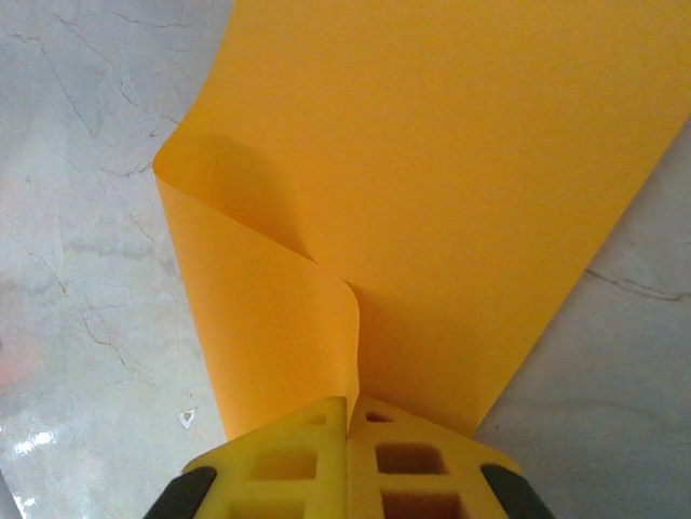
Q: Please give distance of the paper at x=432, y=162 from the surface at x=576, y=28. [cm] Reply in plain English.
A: They're about 3.0cm apart.
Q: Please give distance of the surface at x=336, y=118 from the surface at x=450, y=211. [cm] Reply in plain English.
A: They're about 3.2cm apart.
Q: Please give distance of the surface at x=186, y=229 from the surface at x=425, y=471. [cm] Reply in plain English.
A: They're about 9.0cm apart.
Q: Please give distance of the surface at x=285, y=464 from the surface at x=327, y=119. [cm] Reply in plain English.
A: They're about 6.8cm apart.
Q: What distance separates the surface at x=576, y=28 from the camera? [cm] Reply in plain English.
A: About 6.4cm from the camera.
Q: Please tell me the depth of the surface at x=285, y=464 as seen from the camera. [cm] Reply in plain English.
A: It's 7.2cm away.
